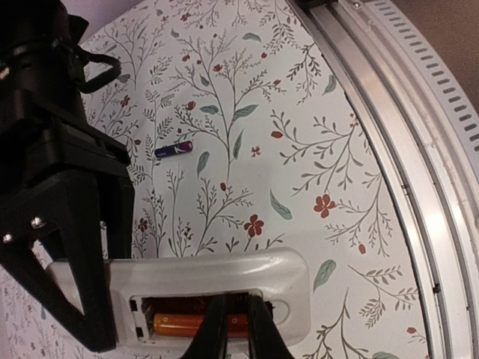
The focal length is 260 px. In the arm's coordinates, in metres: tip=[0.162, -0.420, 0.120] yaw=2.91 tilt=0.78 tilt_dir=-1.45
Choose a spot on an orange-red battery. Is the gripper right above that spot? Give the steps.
Orange-red battery: pixel (167, 324)
Spot straight below the gripper: (241, 305)
Offset right in the image ≈ -0.030 m
Offset up in the image ≈ -0.011 m
Image right, in the arm's axes = (cos(yaw), sin(yaw)) = (cos(2.91), sin(2.91)) = (-0.973, 0.230)
Image up, in the arm's axes = (-sin(yaw), cos(yaw)) = (-0.230, -0.973)
Move = offset right × image right + offset up × image up = -0.030 × (-0.973, 0.230) + (-0.011) × (-0.230, -0.973) = (0.032, 0.004) m
Target = tip + move = (0.162, -0.420) + (0.032, 0.004) = (0.194, -0.416) m
Length of the move = √(0.032² + 0.004²) = 0.032 m
Lined up (within 0.02 m)? 0.032 ≥ 0.02, so no
